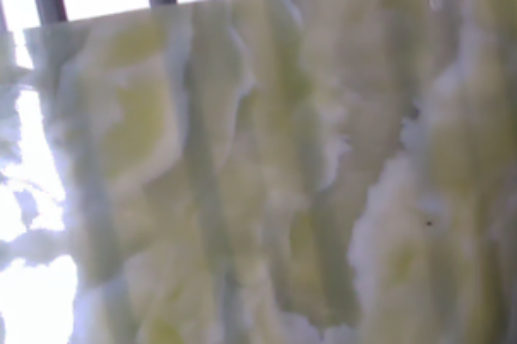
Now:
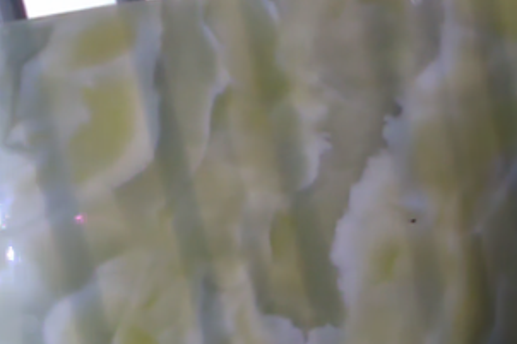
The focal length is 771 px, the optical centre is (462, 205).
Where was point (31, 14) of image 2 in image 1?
[71, 17]
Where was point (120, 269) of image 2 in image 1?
[147, 262]
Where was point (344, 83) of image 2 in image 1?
[365, 86]
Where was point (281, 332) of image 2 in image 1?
[298, 330]
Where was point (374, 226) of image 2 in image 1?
[390, 228]
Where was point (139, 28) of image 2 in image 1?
[171, 31]
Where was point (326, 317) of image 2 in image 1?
[341, 317]
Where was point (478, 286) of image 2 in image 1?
[493, 291]
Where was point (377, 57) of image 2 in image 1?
[397, 61]
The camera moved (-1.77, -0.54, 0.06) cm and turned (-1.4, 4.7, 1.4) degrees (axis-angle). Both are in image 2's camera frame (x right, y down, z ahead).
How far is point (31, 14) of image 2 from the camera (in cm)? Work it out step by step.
In image 1: (71, 17)
Lens distortion: small
With the camera's turn undone = (71, 17) rotated by (1.4, -4.7, -1.4) degrees = (-20, -2)
Disparity in x = -20 − 31 = -51 px
Pixels from centre = -20 − 462 = -482 px
Depth = (focal length × move right − pixels from centre × move ahead) / disparity = (771 × (-1.77) − (-482) × 0.06) / (-51) = (-1364.67 − (-28.92)) / (-51) = -1335.75 / (-51) = 26.2 cm
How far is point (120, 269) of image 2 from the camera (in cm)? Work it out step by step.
In image 1: (147, 262)
Lens distortion: small
With the camera's turn undone = (147, 262) rotated by (1.4, -4.7, -1.4) degrees = (72, 254)
Disparity in x = 72 − 120 = -48 px
Pixels from centre = 72 − 462 = -390 px
Depth = (focal length × move right − pixels from centre × move ahead) / disparity = (771 × (-1.77) − (-390) × 0.06) / (-48) = (-1364.67 − (-23.4)) / (-48) = -1341.27 / (-48) = 27.9 cm
